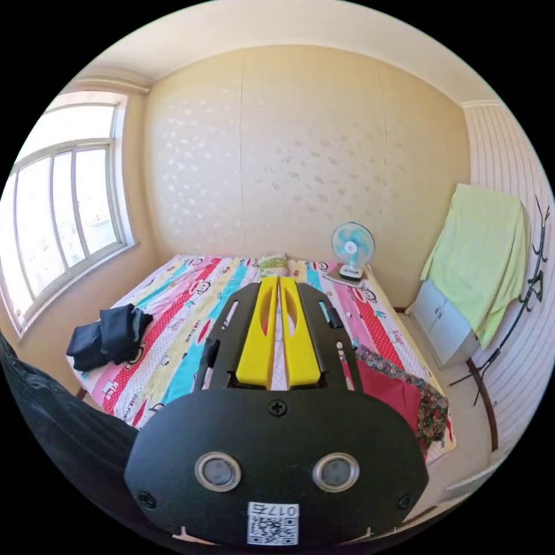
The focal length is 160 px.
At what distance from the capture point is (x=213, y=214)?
58.59 inches

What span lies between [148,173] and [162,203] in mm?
455

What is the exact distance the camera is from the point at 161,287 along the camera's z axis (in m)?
1.209

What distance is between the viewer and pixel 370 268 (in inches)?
57.81

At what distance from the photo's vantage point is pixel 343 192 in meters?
1.216

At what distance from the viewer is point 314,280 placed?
4.309ft

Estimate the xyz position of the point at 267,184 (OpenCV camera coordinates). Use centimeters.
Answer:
(-6.4, -86.4, 127.6)

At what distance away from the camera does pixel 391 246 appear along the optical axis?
1.399m

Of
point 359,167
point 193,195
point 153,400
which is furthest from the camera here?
point 193,195

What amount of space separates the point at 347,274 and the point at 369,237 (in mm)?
375

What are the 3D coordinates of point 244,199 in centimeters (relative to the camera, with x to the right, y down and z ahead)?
(-28.1, -77.2, 137.4)

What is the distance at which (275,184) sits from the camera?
1272 mm

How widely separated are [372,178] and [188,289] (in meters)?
1.812

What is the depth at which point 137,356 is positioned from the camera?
2.088 ft

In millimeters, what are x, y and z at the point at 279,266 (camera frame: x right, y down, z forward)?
(36, -145, 1385)

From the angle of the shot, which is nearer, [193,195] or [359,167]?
[359,167]

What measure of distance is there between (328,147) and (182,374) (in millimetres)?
1808

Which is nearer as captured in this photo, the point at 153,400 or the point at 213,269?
the point at 153,400

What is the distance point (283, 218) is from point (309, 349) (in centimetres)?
149.2

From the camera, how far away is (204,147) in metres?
1.129

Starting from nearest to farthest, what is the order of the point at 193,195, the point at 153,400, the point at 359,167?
the point at 153,400 < the point at 359,167 < the point at 193,195

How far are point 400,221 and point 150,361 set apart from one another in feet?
7.209

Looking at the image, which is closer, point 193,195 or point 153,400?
point 153,400
